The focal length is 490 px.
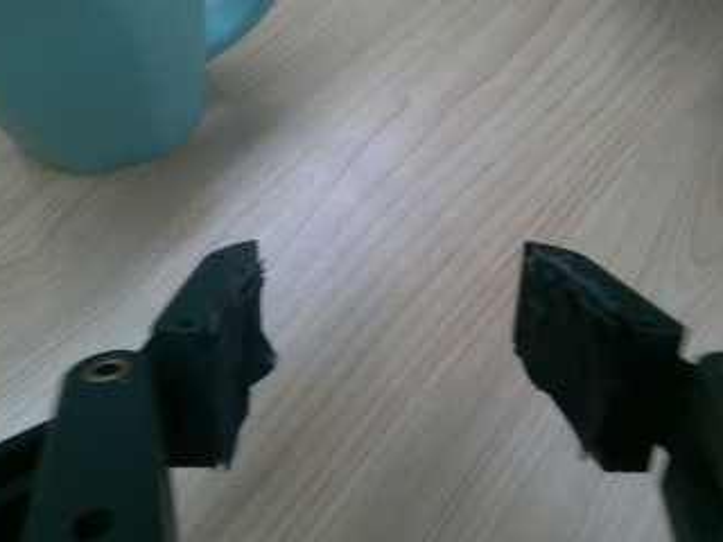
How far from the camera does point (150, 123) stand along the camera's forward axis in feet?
0.49

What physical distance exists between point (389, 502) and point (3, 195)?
16.0 cm

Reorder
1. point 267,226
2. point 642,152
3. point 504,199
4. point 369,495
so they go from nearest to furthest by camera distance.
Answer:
point 369,495 < point 267,226 < point 504,199 < point 642,152

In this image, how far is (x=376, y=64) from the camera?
203mm

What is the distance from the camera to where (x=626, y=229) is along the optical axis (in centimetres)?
19.8

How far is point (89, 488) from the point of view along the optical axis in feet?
0.16

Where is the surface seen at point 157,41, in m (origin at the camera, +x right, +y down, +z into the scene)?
(-0.052, -0.059, 0.123)

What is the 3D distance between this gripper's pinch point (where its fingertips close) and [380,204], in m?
0.07

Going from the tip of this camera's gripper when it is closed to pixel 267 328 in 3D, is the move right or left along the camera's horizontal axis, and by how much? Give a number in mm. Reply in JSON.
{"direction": "left", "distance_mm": 36}

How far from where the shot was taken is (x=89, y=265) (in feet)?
0.51

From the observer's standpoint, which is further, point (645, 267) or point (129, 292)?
point (645, 267)

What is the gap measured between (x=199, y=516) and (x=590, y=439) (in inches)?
4.39

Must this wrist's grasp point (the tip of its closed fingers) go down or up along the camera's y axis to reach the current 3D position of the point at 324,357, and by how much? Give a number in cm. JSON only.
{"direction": "down", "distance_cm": 2.6}

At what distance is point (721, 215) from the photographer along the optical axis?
0.686 feet

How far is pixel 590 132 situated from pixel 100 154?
191 millimetres

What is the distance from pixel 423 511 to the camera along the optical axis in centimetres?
15.0

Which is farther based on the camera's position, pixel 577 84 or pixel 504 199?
pixel 577 84

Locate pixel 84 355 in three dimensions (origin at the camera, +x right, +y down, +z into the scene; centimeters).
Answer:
(-8.5, 2.6, 14.7)

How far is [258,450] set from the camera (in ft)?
0.48

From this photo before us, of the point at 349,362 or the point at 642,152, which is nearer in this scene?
the point at 349,362

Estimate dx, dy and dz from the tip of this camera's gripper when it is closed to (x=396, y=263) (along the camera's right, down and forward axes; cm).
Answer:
(0.7, -0.5, 6.3)

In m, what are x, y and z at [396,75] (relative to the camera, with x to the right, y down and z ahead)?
(0.014, -0.081, 0.203)

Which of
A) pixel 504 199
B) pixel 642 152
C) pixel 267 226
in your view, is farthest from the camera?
pixel 642 152

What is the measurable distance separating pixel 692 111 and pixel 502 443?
0.580ft

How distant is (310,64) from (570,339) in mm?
158

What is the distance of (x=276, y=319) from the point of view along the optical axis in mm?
161

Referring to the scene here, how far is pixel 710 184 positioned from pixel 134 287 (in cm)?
23.4
